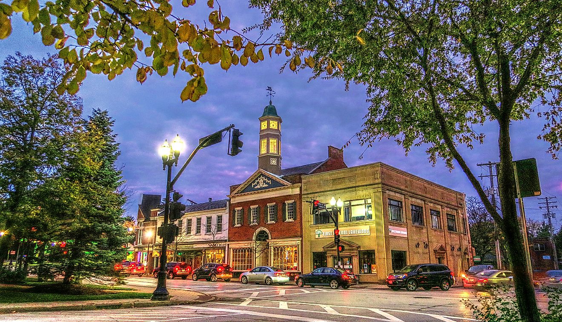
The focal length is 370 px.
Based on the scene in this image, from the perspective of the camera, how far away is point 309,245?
34.9 meters

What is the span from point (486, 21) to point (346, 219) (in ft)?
89.8

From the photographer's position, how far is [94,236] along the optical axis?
17.3 m

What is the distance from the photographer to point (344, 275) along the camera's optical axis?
81.1 feet

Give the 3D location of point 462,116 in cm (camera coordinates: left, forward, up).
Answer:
(-464, 955, 113)

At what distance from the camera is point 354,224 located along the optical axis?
32.3 m

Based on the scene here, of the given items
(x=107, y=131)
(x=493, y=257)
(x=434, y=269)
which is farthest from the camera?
(x=493, y=257)

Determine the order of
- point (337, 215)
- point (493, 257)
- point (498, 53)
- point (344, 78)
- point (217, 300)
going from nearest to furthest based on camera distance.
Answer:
1. point (498, 53)
2. point (344, 78)
3. point (217, 300)
4. point (337, 215)
5. point (493, 257)

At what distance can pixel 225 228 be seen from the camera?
43.4 meters

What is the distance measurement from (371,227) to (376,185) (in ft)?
11.7

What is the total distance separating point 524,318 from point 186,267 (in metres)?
35.9

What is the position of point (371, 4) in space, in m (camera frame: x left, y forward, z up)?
(-1.89, 7.84, 3.30)

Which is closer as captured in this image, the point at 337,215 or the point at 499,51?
the point at 499,51

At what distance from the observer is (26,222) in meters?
16.9

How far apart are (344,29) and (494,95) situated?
4434mm

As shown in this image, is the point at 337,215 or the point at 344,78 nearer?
the point at 344,78

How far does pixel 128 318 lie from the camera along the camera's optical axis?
33.5 ft

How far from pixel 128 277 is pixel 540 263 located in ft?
239

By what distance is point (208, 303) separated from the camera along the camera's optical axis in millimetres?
14906

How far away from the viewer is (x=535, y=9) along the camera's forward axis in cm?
671

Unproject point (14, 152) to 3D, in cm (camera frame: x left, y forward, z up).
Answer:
(1276, 1786, 39)

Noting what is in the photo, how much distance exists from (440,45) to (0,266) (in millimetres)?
23309
